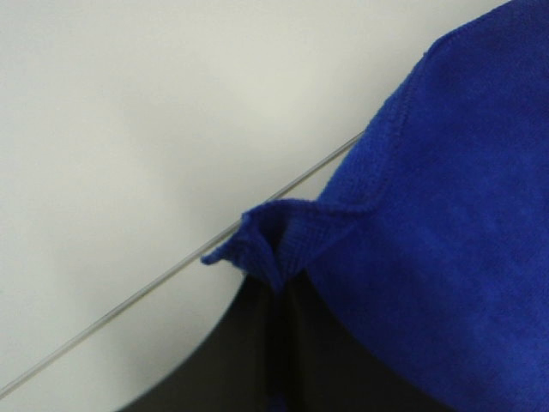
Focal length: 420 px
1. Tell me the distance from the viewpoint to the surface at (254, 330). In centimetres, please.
8.4 centimetres
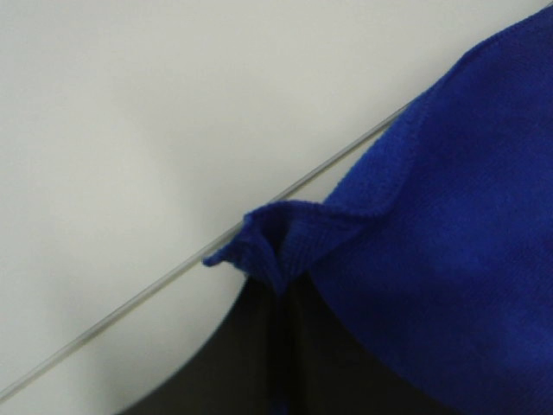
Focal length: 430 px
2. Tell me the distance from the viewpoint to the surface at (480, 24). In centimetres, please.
22.0 centimetres
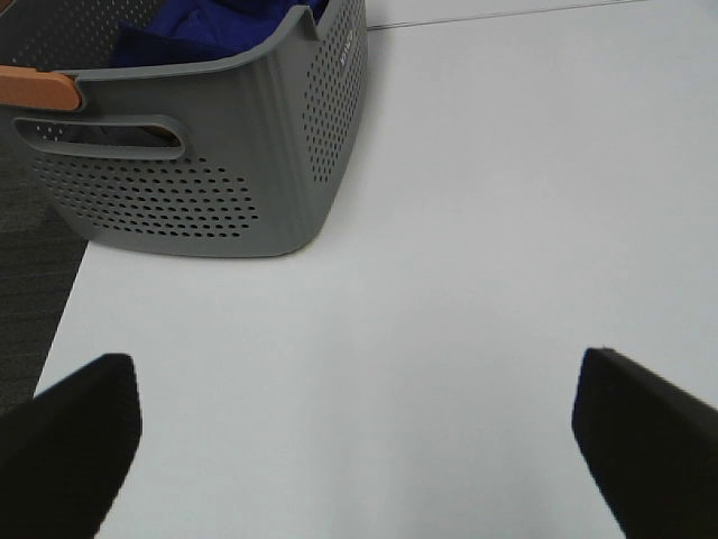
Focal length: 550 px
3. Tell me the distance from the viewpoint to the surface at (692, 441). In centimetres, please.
8.5 centimetres
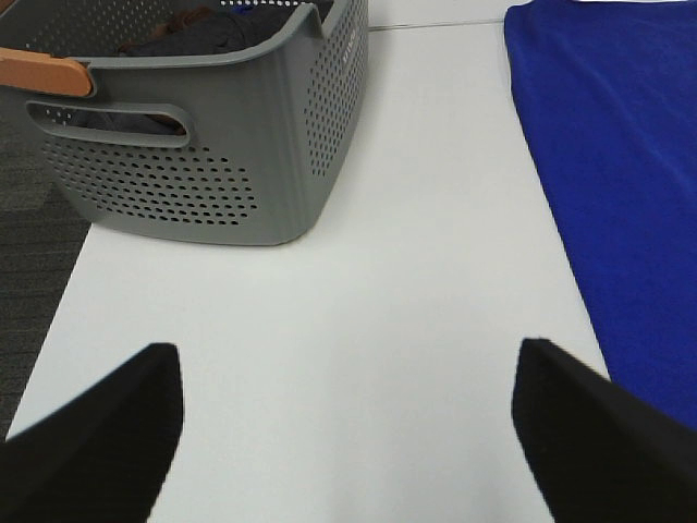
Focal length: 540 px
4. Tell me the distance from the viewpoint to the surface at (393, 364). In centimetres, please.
39.4 centimetres
